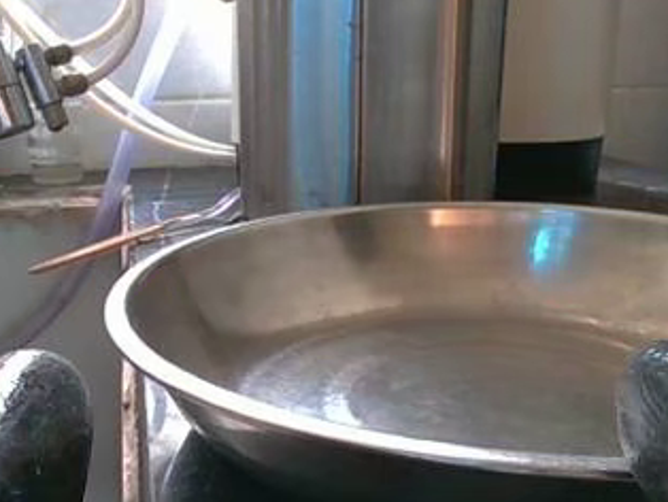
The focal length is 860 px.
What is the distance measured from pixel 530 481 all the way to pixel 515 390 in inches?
4.33

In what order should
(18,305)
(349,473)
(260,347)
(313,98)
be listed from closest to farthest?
(349,473)
(260,347)
(313,98)
(18,305)

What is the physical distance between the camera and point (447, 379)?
0.234m

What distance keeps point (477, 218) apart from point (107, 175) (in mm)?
319

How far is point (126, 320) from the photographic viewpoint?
0.585 ft

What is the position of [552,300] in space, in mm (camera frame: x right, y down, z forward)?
(66, 16, 266)

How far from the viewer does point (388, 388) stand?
22.9 cm

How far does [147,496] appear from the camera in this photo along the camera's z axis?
173 millimetres

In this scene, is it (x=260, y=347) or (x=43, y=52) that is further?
(x=43, y=52)

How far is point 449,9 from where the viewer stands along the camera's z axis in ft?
1.127

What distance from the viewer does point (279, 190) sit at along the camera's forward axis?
361mm

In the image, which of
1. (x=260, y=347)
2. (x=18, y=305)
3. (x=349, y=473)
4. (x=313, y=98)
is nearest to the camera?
(x=349, y=473)

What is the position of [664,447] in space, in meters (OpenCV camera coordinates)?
(0.036, 0.022, 0.094)

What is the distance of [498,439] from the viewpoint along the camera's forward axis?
0.672ft

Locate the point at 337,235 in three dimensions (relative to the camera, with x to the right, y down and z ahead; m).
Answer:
(0.001, -0.004, 0.275)

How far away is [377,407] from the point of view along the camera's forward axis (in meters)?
0.218

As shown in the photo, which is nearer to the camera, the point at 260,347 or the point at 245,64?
the point at 260,347

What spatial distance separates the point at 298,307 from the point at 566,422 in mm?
84

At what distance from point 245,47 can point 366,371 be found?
0.585ft

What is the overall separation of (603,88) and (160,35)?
256 millimetres

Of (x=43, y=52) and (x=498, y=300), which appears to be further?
(x=43, y=52)

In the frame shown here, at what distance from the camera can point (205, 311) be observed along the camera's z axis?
0.231 meters

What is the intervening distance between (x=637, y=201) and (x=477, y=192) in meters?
0.153
